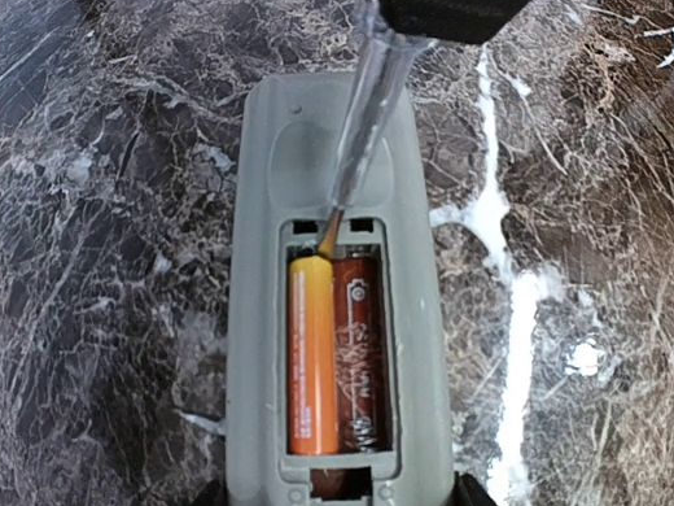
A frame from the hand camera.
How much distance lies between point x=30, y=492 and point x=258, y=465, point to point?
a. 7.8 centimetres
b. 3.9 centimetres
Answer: a
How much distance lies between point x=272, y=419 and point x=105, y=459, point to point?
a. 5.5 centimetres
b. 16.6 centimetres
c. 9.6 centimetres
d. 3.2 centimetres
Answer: a
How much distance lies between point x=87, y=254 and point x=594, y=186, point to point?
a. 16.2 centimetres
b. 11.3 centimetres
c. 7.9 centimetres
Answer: a
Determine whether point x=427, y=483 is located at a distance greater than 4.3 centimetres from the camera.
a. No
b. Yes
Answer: b
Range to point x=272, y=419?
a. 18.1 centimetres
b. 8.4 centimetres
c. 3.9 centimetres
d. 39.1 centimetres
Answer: b
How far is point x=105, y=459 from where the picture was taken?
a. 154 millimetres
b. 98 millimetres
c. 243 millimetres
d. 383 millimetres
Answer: b
